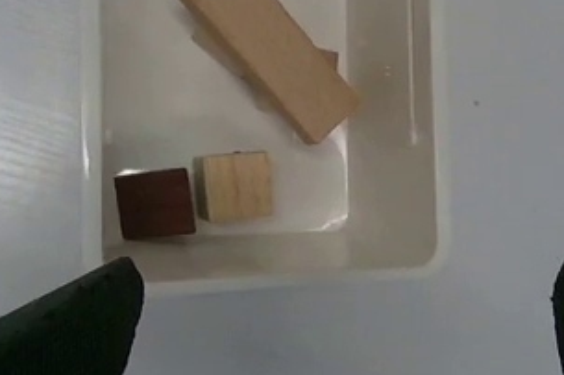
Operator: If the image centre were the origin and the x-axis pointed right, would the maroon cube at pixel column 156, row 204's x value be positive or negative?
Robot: negative
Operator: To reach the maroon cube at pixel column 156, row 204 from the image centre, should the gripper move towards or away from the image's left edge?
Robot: towards
